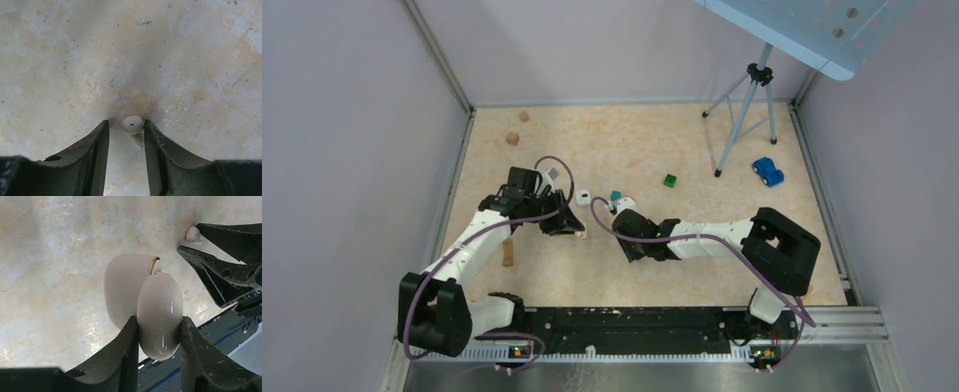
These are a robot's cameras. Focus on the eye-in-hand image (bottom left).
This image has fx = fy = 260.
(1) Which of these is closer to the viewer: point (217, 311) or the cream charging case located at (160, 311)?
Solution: The cream charging case located at (160, 311)
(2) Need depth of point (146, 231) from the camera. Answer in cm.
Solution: 25.2 centimeters
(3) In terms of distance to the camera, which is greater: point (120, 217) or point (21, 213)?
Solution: Point (120, 217)
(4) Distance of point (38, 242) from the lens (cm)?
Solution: 19.8 centimeters
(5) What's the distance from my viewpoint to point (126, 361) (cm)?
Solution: 8.7 centimeters
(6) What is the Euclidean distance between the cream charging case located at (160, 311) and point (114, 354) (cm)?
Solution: 3.8 centimeters
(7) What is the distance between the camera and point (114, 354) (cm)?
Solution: 9.2 centimeters
